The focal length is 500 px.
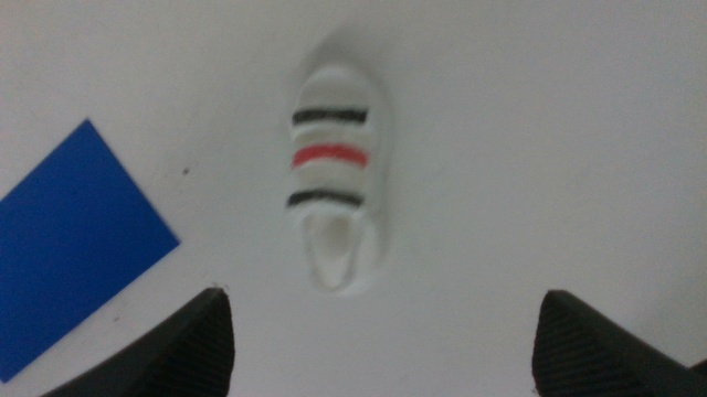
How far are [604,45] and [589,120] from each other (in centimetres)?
3.7

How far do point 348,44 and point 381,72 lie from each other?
24 mm

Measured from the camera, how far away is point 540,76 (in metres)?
0.26

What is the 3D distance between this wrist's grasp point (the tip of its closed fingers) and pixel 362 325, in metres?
0.19

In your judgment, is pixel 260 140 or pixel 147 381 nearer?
pixel 147 381

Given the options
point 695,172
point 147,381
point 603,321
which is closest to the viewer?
point 147,381

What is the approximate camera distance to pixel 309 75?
28.6 centimetres

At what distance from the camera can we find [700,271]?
25.6cm

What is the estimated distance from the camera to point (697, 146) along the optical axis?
24.8cm

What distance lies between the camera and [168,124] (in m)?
0.31

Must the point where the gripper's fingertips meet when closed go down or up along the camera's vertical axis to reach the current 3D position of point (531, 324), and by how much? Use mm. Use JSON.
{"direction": "down", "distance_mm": 37}

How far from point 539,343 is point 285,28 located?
0.23 meters

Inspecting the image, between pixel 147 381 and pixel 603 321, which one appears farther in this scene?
pixel 603 321

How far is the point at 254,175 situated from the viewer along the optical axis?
30.3cm

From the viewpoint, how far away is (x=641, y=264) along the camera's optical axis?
0.26 m

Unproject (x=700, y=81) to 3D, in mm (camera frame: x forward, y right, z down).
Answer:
(244, 173, -59)

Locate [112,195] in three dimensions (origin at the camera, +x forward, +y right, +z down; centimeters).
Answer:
(32.6, -15.2, -0.3)

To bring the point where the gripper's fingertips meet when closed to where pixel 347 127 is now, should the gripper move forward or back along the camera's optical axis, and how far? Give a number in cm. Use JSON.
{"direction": "forward", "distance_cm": 15.1}

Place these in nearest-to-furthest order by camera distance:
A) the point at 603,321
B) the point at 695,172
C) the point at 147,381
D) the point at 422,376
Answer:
the point at 147,381 < the point at 603,321 < the point at 695,172 < the point at 422,376

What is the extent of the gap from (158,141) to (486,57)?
20.2 centimetres

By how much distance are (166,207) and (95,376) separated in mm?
252

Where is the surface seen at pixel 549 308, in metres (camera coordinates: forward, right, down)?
(0.110, 0.045, 0.024)

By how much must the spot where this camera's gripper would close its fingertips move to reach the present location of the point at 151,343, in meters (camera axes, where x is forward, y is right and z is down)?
(-0.029, -0.042, -0.006)

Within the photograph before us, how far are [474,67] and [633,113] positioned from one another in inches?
3.23

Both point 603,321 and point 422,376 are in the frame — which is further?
point 422,376

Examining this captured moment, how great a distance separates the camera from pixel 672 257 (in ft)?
0.84

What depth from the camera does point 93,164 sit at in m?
0.33
